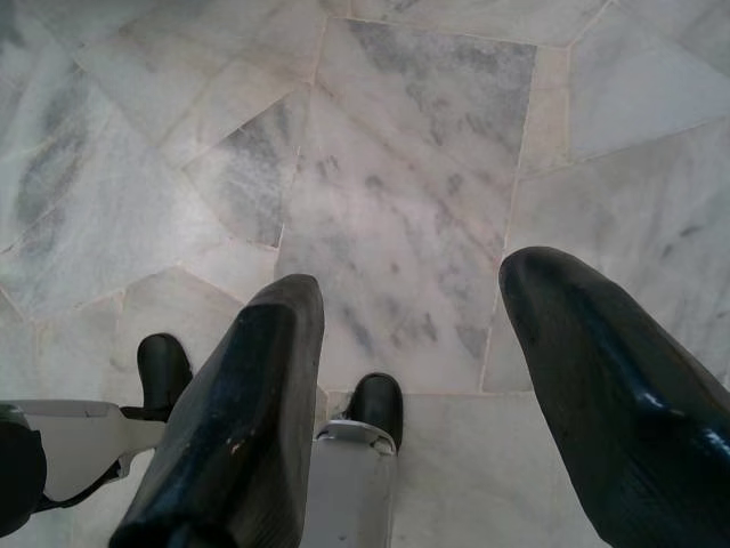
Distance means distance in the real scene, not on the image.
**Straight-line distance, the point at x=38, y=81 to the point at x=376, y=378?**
69.4 cm

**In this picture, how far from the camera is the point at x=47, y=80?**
71.1 cm

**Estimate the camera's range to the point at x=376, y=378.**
63.0 cm

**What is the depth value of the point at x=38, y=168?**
70.0 cm

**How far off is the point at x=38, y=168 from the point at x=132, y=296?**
25.5 cm

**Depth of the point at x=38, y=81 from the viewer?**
71.2 cm

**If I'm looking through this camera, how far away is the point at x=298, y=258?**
65.9 cm

